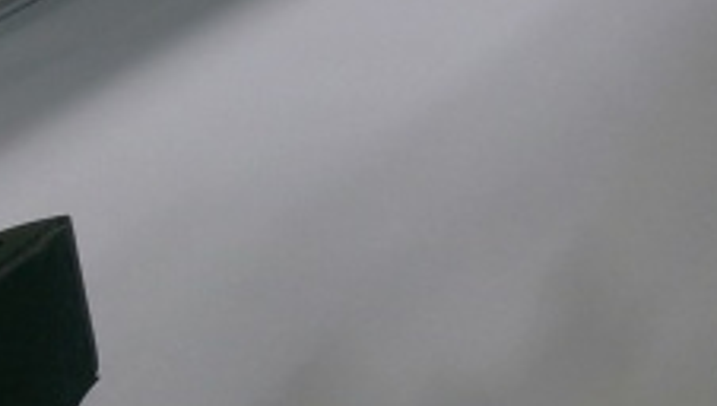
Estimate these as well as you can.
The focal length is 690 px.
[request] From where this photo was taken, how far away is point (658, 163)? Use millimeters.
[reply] 162 millimeters
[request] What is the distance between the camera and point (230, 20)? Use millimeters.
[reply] 196 millimeters
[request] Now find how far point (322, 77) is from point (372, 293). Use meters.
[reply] 0.07 meters
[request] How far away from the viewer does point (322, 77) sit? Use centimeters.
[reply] 18 centimeters
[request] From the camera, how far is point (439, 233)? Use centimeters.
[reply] 15 centimeters
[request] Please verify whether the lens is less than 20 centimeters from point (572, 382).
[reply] yes
